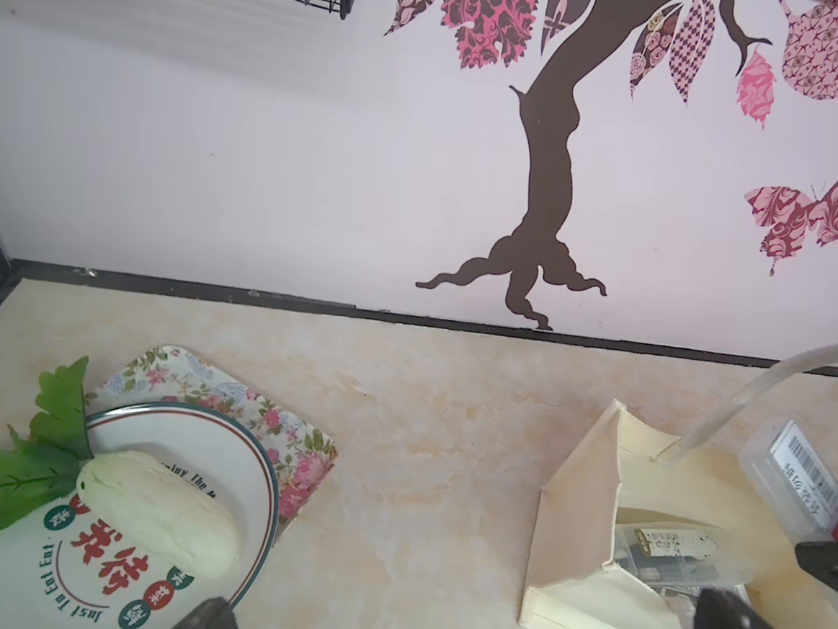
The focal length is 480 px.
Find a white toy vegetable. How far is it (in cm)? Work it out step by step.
Location: (130, 487)
Edges: (89, 461), (235, 562)
Span in the image = sqrt((235 - 89)**2 + (562 - 461)**2) = 178 px
Real span ~ 12.5 cm
Distance from the camera = focal length * real span / span in the image = 480 * 12.5 / 178 = 33.7 cm
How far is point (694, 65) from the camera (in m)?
0.469
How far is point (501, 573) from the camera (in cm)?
41.3
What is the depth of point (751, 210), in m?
0.589
